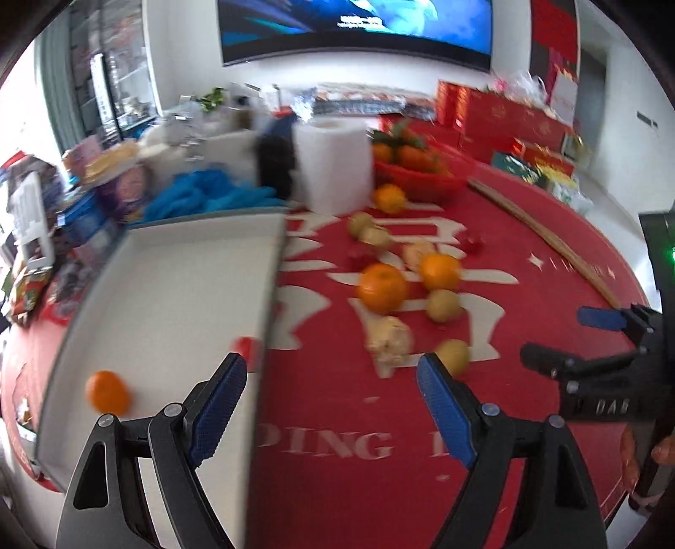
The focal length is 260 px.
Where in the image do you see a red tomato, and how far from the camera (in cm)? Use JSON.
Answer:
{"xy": [247, 346], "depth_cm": 15.5}

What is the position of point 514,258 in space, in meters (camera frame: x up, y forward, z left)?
(0.033, 0.234, -0.203)

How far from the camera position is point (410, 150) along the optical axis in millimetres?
266

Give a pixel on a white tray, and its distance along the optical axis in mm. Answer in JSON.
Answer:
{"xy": [168, 270], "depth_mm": 233}

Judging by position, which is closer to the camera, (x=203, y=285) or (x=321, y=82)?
(x=203, y=285)

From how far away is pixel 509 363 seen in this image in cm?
15.8

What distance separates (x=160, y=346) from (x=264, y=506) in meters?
0.146

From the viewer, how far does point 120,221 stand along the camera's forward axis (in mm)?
237

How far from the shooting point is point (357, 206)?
0.286 meters

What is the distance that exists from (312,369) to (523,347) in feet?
0.487

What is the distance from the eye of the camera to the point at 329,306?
0.664 feet

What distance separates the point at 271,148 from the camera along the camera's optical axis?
0.257 metres

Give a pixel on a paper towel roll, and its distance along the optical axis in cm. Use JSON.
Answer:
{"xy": [333, 162], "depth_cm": 23.8}

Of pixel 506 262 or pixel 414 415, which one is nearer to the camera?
pixel 414 415

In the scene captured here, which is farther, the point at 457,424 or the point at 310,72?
the point at 310,72

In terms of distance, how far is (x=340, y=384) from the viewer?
160mm

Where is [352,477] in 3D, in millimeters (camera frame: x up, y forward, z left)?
(-109, 120, -12)

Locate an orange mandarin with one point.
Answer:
(107, 391)

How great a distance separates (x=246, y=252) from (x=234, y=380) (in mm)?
173

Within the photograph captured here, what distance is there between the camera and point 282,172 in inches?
10.98

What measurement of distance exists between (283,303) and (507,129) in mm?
1618
